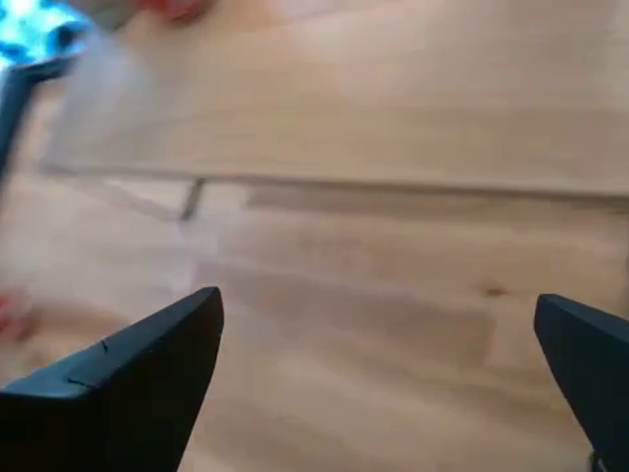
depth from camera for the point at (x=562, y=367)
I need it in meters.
0.093
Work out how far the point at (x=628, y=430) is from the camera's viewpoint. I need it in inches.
2.9
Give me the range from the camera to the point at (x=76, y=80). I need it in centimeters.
34.2
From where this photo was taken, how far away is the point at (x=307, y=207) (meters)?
0.384
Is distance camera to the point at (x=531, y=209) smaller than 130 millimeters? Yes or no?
no
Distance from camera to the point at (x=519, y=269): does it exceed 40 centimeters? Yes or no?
no
